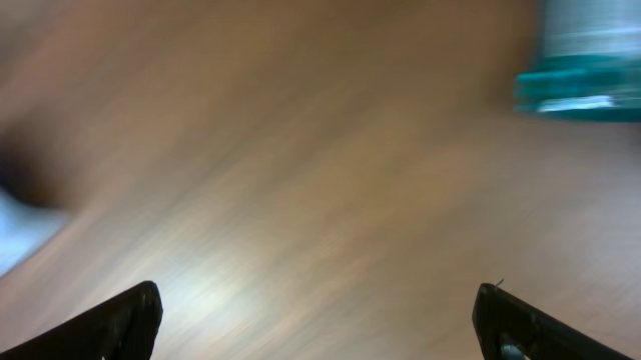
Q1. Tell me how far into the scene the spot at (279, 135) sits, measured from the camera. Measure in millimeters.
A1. 286 millimeters

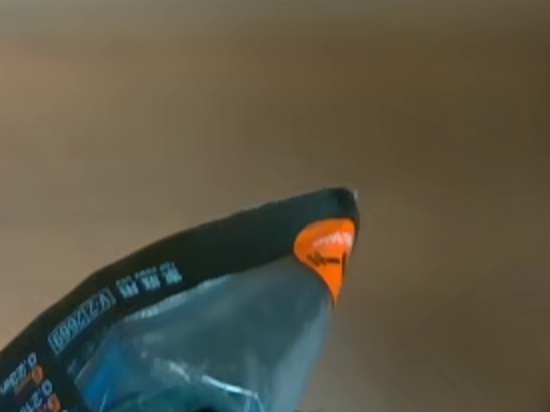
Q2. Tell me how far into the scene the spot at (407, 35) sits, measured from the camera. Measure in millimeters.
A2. 483 millimeters

